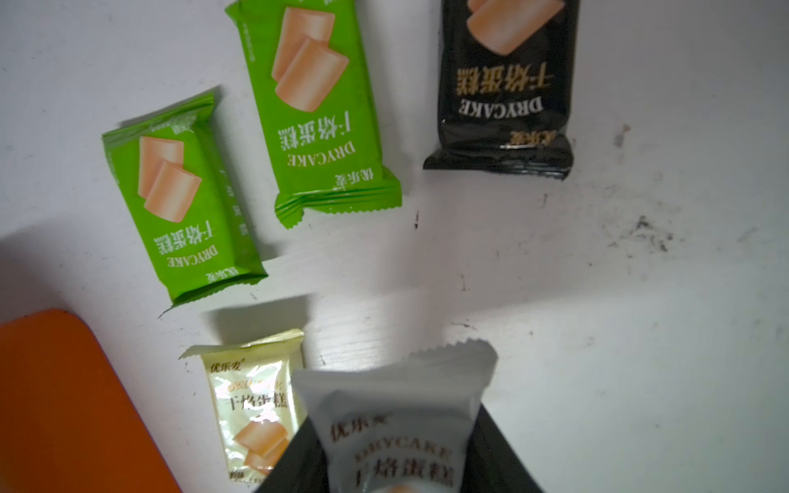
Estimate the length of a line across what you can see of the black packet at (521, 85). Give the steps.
Physical span ≈ 4.3 cm
Opposite edges: (440, 79), (571, 89)
Span in pixels = √((571 - 440)² + (89 - 79)²) = 131 px
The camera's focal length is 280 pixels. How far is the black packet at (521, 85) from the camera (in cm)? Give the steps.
Depth = focal length · physical span / span in pixels = 280 · 4.3 / 131 = 9.2 cm
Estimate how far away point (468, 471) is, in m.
0.07
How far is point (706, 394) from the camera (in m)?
0.12
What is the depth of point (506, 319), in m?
0.12
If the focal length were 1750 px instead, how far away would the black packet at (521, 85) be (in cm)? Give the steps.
Depth = focal length · physical span / span in pixels = 1750 · 4.3 / 131 = 57.4 cm
